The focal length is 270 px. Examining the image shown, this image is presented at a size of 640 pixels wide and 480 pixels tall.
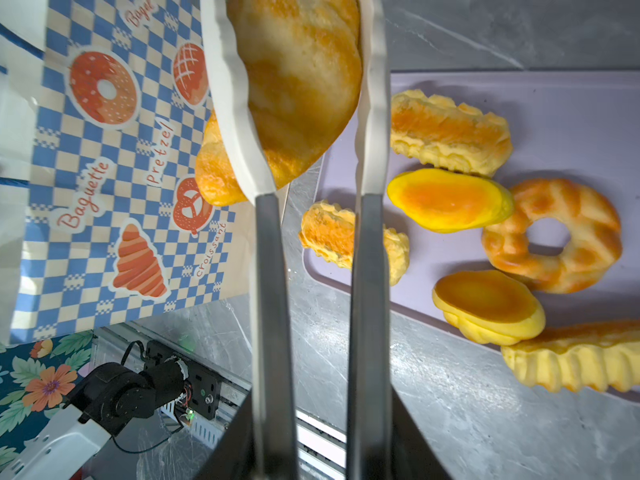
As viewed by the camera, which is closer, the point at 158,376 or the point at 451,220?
the point at 451,220

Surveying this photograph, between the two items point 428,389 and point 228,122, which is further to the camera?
point 428,389

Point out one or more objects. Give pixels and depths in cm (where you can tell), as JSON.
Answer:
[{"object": "ring", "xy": [552, 235]}, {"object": "flat lilac tray", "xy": [604, 125], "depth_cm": 25.2}]

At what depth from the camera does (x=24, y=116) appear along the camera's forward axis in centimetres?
25.6

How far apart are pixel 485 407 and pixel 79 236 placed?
0.403 metres

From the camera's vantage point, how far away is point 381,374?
0.061 metres

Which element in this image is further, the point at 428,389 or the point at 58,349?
the point at 58,349

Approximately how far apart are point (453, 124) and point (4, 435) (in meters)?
0.937

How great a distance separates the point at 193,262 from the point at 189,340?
0.289 m

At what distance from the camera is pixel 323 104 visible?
97mm

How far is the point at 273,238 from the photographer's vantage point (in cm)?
7.0

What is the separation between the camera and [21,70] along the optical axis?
9.56 inches

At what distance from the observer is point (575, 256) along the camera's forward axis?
243 millimetres

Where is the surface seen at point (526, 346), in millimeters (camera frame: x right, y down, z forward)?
(177, 85, 233)

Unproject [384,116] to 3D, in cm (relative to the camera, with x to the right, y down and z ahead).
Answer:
(1.8, -3.3, 7.5)

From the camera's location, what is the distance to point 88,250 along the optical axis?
20.0 cm

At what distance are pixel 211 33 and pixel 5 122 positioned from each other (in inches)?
12.46

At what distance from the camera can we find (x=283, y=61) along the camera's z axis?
93 millimetres
